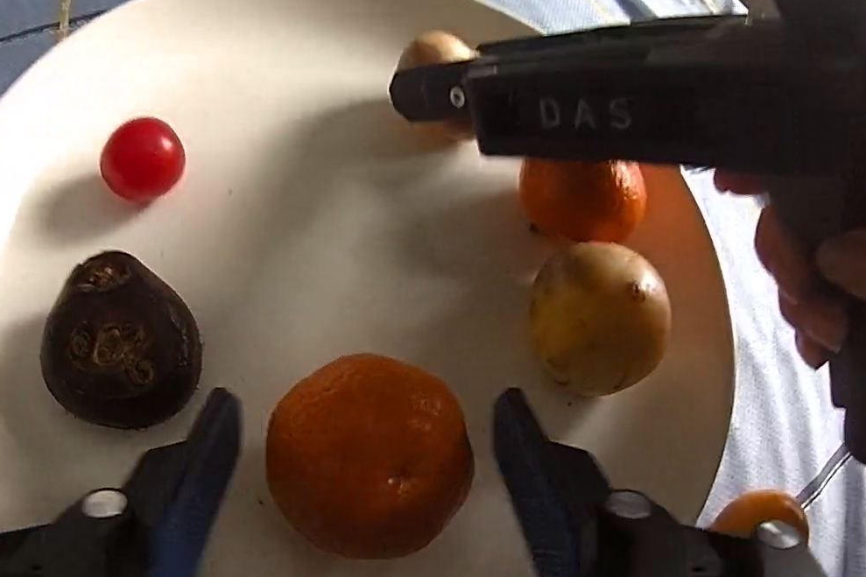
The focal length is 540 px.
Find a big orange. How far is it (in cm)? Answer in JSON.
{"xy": [369, 453], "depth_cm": 10.0}
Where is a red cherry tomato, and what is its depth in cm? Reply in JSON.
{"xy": [142, 159], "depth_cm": 15.1}
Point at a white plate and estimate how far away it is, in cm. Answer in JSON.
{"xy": [286, 59], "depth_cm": 20.7}
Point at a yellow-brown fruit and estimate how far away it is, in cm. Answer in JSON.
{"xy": [599, 317], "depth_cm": 13.5}
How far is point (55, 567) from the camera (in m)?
0.057
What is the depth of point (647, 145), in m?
0.087
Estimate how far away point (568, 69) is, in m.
0.091
